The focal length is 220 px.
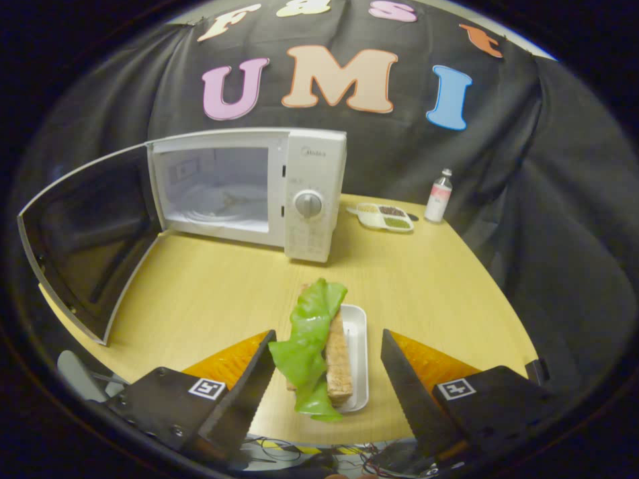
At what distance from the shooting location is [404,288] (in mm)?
377

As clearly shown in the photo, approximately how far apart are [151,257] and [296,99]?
0.684m

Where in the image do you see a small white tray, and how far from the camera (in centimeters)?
[359, 348], 24.5 centimeters

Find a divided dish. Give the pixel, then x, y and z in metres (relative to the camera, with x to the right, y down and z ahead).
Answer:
(384,217), at (0.193, -0.076, 0.616)

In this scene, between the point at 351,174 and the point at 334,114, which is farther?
the point at 351,174

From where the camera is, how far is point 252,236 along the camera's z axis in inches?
16.97

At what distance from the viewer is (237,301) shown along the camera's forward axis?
0.317 m

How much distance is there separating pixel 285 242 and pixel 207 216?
21.5cm

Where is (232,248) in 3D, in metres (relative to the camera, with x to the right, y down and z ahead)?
(-0.191, 0.022, 0.442)

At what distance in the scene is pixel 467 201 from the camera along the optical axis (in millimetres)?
736

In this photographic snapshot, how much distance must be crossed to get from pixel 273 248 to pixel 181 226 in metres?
0.248

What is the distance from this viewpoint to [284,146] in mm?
310

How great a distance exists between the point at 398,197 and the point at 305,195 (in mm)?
558

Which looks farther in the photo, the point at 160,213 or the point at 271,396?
the point at 160,213

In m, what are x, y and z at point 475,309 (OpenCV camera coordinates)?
(0.306, 0.156, 0.323)

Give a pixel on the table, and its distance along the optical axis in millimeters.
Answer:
(204,301), 306 millimeters

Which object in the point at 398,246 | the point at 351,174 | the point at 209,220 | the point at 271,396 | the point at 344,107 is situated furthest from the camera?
the point at 351,174

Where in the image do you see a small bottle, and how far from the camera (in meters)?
[437,195], 0.591 meters

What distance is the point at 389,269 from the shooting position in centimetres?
42.5

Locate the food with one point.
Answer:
(315,341)

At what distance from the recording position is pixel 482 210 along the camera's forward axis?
2.454 feet

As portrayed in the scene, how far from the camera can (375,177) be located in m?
0.735
